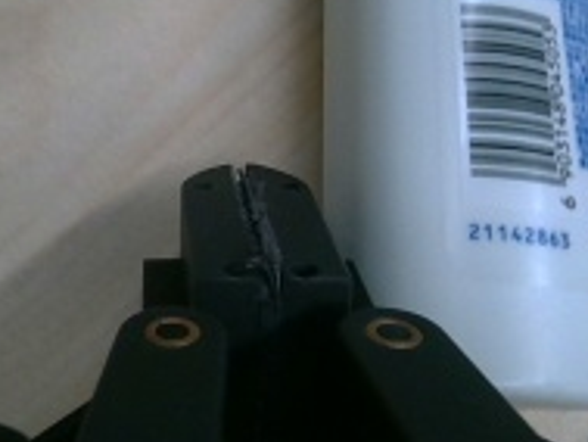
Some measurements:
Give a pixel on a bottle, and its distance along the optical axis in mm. column 518, row 101, 107 millimeters
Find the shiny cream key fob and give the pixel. No shiny cream key fob in this image.
